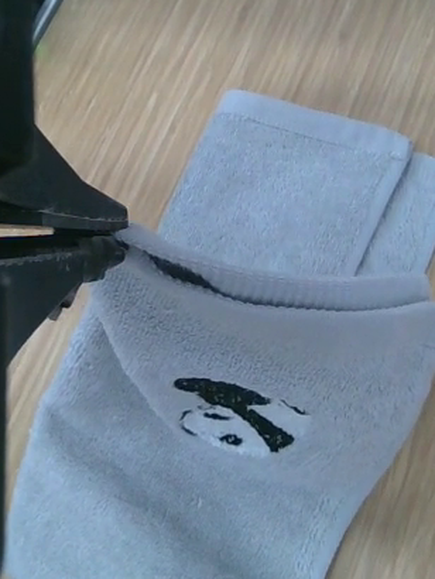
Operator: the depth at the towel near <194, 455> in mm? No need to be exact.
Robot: About 259 mm.
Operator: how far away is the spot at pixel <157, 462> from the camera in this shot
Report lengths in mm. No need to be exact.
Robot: About 265 mm.
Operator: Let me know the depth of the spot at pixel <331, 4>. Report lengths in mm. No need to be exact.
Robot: About 327 mm.
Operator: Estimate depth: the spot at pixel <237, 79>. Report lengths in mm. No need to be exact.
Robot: About 331 mm.
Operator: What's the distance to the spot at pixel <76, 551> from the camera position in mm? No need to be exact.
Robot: About 270 mm.
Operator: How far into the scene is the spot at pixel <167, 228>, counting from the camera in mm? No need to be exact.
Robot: About 312 mm.
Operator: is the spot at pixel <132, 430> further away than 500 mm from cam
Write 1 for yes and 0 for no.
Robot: 0
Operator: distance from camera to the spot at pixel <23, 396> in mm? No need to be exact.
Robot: About 309 mm.
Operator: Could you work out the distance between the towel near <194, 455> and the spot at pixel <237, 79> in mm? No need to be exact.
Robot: About 218 mm.
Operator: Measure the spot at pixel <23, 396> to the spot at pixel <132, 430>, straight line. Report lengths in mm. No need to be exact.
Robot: About 78 mm.
